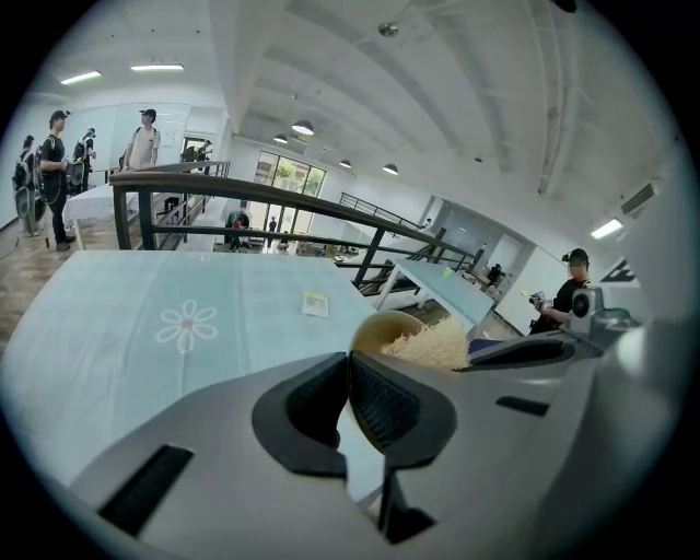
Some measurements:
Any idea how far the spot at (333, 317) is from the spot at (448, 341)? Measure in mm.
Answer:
433 mm
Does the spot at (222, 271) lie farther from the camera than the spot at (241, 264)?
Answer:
nope
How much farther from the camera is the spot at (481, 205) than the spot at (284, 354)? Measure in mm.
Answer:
3384 mm
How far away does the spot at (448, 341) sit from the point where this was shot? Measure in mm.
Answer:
88 mm
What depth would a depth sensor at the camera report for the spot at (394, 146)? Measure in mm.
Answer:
4689 mm
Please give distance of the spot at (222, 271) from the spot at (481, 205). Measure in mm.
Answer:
5676 mm
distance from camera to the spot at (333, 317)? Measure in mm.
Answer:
497 mm
